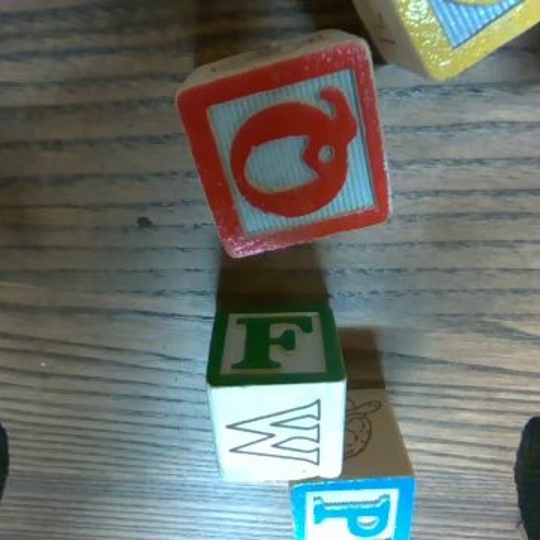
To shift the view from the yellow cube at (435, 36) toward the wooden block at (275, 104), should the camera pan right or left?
Left.

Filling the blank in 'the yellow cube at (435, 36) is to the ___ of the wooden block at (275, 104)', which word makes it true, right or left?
Right.

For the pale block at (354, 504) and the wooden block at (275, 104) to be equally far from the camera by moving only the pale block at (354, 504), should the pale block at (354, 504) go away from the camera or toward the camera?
Toward the camera.

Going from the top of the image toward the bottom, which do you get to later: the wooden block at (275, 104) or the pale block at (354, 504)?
The pale block.

